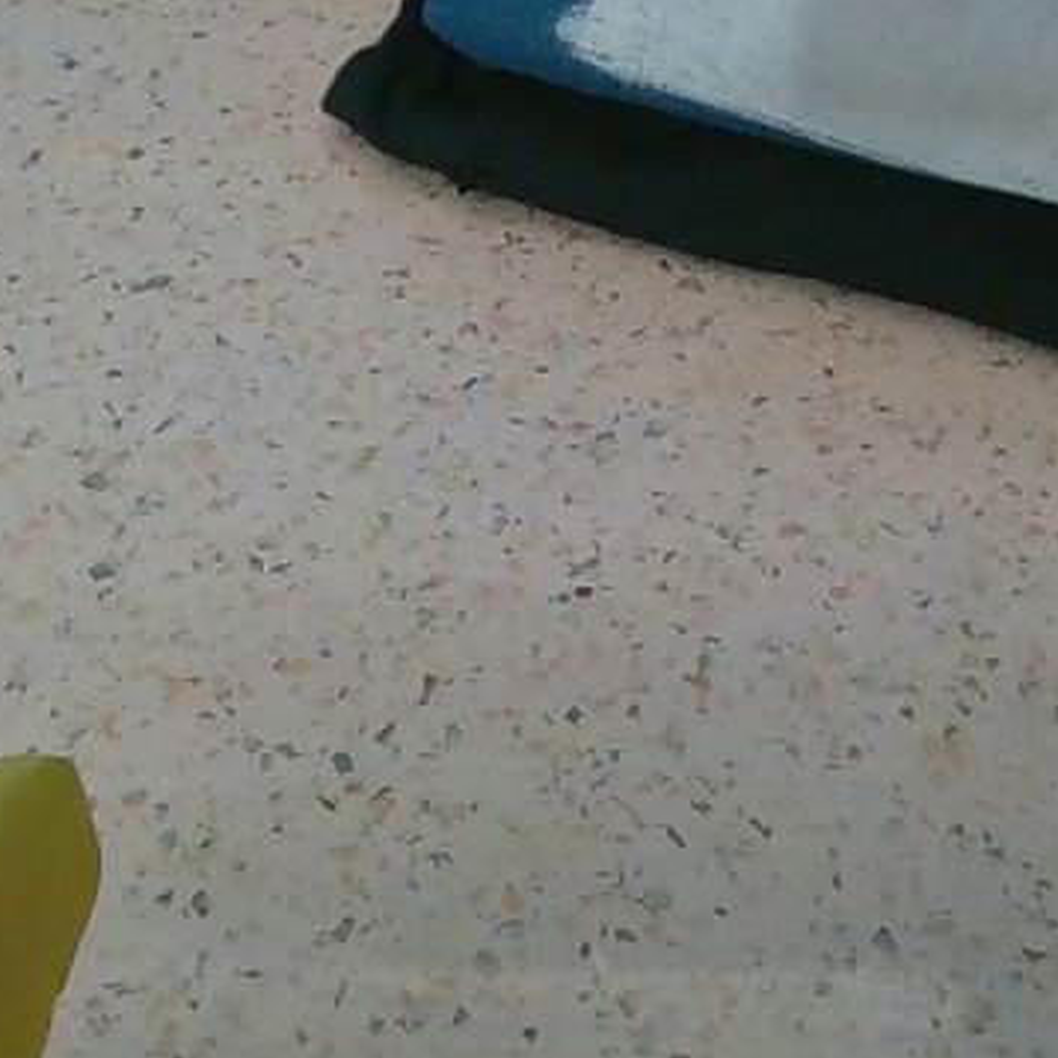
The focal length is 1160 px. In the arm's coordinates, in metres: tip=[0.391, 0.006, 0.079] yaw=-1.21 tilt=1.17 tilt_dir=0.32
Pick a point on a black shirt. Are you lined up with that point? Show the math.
Black shirt: at (1026, 274)
Where the gripper would land, going straight down: (624, 1015)
Gap right in the image ≈ 0.069 m
Gap up in the image ≈ 0.115 m
Image right, in the arm's axes = (cos(yaw), sin(yaw)) = (cos(-1.21), sin(-1.21)) = (0.353, -0.936)
Image up, in the arm's axes = (-sin(yaw), cos(yaw)) = (0.936, 0.353)
Move = gap right × image right + gap up × image up = 0.069 × (0.353, -0.936) + 0.115 × (0.936, 0.353) = (0.132, -0.024) m
Goal = tip + move = (0.391, 0.006) + (0.132, -0.024) = (0.523, -0.018) m
Distance to move = √(0.132² + (-0.024)²) = 0.134 m
Lined up (within 0.02 m)? 0.134 ≥ 0.02, so no
